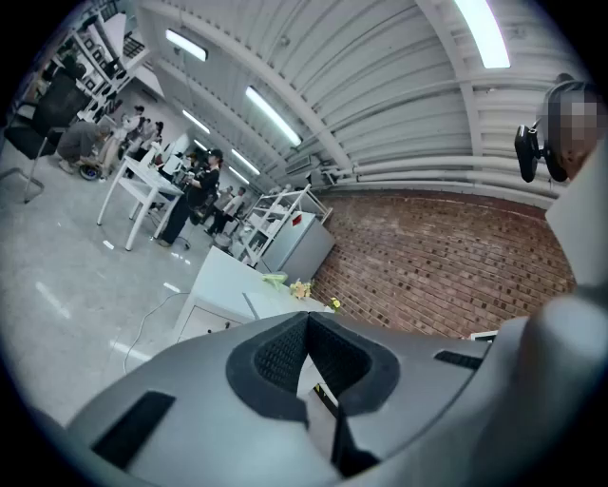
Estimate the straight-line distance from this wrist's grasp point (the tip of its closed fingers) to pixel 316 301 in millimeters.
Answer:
1406

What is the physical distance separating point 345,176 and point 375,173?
0.65 m

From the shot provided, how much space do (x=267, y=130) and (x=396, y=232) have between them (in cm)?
348.4

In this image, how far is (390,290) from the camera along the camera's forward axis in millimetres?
1238

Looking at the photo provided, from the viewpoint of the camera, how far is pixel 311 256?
1820 millimetres

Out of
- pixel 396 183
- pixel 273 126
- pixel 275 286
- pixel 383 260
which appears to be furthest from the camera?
pixel 273 126

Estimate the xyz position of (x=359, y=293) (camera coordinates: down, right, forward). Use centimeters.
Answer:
(56.2, 57.9, 144.2)

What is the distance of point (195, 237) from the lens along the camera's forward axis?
9.105ft

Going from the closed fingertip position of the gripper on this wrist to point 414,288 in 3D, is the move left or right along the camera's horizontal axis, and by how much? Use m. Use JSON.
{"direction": "right", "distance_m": 0.988}

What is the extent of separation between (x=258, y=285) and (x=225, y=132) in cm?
530.4

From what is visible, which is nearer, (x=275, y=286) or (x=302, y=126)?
(x=275, y=286)

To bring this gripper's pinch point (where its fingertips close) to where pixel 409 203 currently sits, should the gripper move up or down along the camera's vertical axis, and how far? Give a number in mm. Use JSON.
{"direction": "up", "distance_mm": 543}

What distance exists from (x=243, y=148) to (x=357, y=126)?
4.01m

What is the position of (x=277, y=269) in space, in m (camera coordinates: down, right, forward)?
(0.326, -0.319, 1.611)

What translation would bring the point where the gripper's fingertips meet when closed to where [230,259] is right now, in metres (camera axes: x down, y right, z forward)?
(0.069, -0.522, 0.801)

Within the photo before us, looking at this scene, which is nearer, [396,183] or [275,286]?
[275,286]

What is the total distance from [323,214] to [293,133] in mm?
1457

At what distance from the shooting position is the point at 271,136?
9.863ft

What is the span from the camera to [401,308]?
3.561 feet

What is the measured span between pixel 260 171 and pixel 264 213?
219.7cm

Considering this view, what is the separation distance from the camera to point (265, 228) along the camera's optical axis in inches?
111.16

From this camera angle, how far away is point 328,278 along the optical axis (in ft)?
6.02

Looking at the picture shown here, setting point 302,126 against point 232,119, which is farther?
point 232,119

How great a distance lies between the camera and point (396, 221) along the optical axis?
158.8 centimetres

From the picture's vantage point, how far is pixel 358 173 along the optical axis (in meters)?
2.12

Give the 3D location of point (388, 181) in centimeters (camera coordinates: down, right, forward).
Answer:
(-83.7, 114.5, 175.6)

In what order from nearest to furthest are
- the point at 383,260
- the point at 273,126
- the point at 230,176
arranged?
1. the point at 383,260
2. the point at 273,126
3. the point at 230,176
